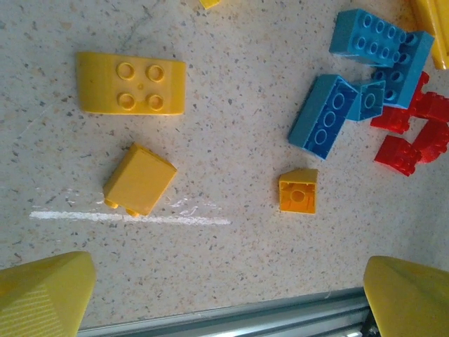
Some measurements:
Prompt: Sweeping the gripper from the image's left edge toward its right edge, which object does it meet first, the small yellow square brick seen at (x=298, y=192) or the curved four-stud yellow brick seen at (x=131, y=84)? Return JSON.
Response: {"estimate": "the curved four-stud yellow brick"}

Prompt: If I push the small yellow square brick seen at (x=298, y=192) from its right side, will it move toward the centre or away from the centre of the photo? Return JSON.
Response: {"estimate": "toward the centre"}

